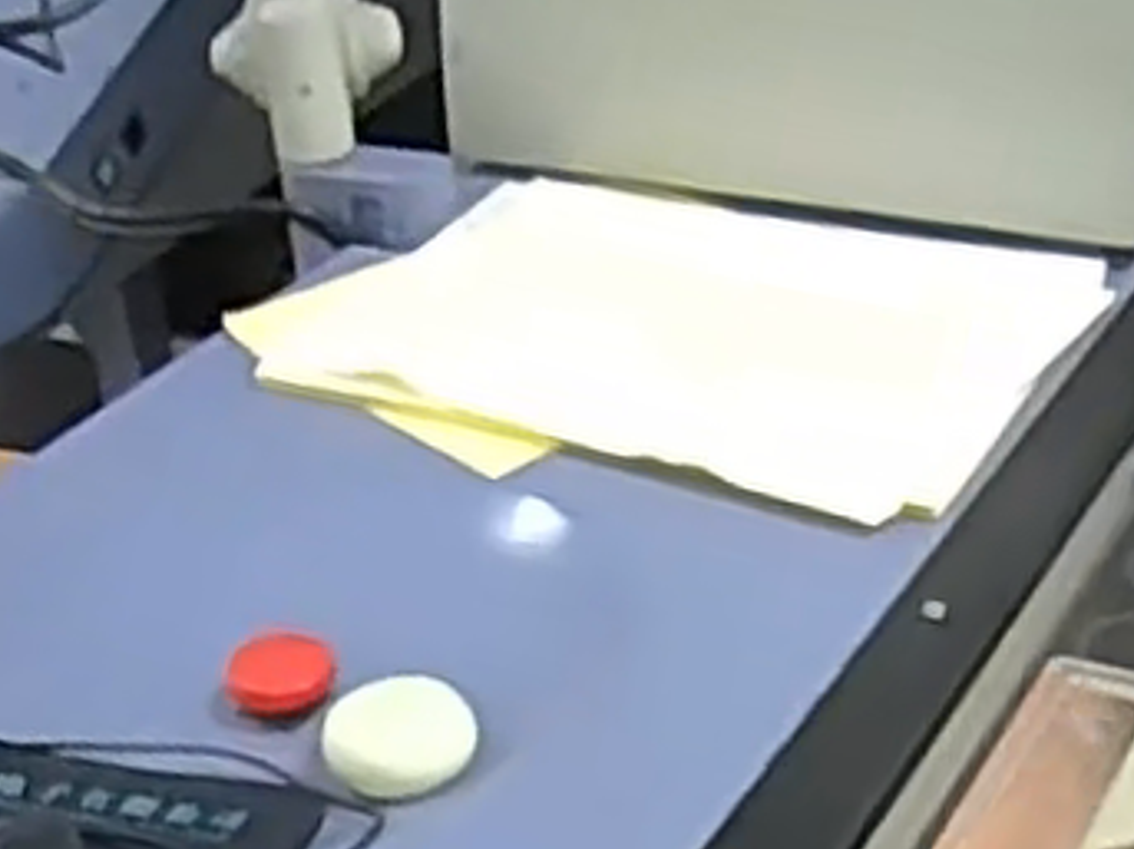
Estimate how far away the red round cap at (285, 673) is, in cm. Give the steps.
Edge pixels: (221, 678), (337, 678)
True size ≈ 4.2 cm
Size in the image = 337 − 221 = 116 px
Focal length ≈ 2110 px
Depth = focal length × true size / size in the image = 2110 × 4.2 / 116 = 76.4 cm
